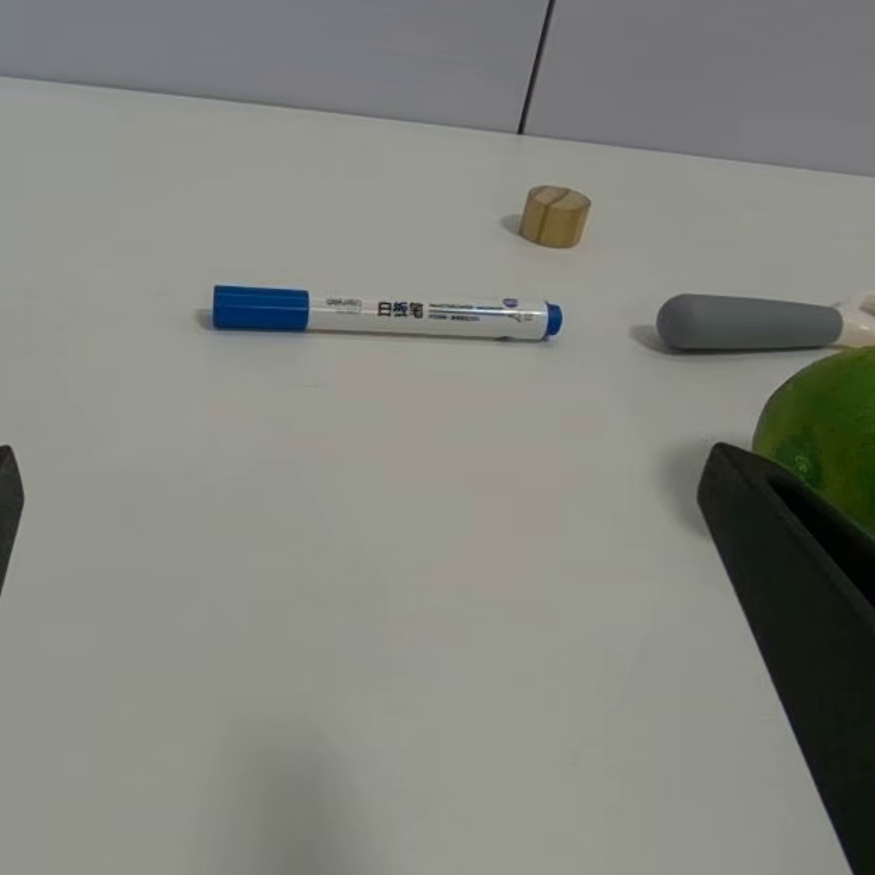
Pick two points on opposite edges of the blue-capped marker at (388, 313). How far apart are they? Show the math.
Physical size ≈ 14.3 cm
Endpoints: (212, 306), (561, 320)
Size in pixels = √((561 − 212)² + (320 − 306)²) = 349 px
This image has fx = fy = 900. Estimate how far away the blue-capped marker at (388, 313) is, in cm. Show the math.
Depth = focal length × physical size ÷ size in pixels = 900 × 14.3 ÷ 349 = 36.9 cm
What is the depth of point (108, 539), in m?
0.266
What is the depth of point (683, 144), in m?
0.597
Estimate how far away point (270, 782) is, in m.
0.209
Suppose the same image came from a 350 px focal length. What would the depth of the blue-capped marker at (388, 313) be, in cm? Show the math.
Depth = focal length × physical size ÷ size in pixels = 350 × 14.3 ÷ 349 = 14.3 cm
